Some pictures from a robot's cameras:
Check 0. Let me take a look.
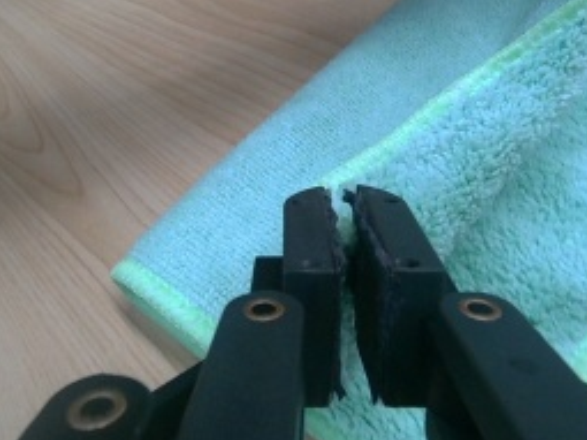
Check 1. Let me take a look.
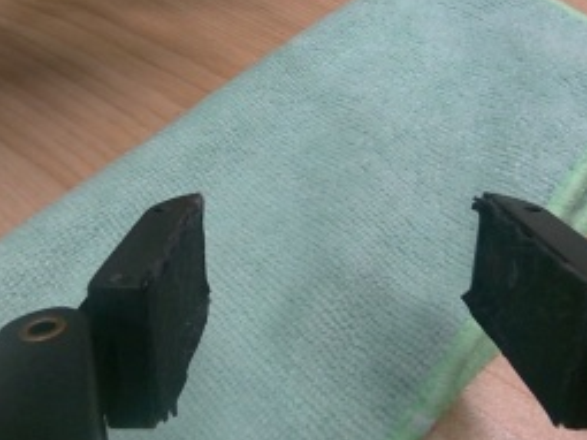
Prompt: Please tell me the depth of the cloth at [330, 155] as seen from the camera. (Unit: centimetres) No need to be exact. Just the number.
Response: 17

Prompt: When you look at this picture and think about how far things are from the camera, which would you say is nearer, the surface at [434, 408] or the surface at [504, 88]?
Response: surface at [434, 408]

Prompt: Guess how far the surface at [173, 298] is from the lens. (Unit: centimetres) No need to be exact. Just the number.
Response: 8

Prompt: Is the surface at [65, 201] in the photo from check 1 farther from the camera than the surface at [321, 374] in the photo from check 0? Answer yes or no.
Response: yes

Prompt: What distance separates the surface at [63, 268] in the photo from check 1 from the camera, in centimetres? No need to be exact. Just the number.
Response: 16

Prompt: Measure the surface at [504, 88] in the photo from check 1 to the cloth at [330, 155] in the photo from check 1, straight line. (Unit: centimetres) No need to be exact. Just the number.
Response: 7

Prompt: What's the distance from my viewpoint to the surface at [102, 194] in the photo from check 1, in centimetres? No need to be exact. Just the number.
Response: 17

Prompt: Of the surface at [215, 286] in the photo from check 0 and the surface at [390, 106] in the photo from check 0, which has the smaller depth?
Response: surface at [215, 286] in the photo from check 0

